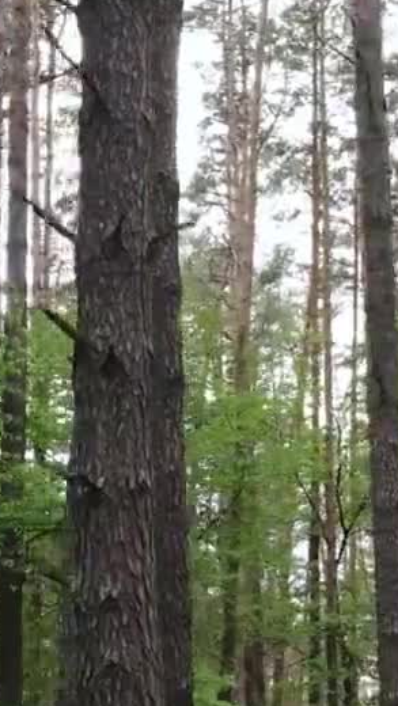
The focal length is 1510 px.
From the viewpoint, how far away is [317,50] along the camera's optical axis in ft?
83.0

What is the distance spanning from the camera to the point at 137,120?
6989 millimetres

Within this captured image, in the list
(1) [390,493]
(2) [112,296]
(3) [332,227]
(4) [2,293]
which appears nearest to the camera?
(2) [112,296]

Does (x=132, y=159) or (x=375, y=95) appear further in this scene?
(x=375, y=95)

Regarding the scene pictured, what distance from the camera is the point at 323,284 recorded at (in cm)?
2673

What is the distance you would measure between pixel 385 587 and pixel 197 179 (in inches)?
681

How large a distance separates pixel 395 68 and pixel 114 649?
18.4 metres

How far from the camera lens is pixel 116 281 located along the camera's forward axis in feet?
22.1

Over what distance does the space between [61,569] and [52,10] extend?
31.0 feet

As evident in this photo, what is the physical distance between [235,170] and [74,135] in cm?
318

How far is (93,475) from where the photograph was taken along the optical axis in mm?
6500

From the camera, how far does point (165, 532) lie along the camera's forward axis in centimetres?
740

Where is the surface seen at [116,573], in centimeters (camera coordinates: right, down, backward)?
(-35, 94, -639)

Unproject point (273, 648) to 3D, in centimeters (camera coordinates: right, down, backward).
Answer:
(141, 557, -2827)

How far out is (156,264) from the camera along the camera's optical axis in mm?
7703

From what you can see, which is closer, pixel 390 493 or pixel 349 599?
pixel 390 493

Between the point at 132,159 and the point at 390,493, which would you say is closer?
the point at 132,159

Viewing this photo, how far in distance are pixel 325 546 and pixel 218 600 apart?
3.45 m

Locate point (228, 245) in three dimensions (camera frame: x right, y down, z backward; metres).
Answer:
(0.54, -1.94, -27.44)

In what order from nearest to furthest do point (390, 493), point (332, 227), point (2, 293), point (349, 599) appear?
point (390, 493) → point (2, 293) → point (349, 599) → point (332, 227)

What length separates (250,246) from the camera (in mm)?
25321

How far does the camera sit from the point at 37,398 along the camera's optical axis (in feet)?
52.5

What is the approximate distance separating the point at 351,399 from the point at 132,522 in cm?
1759
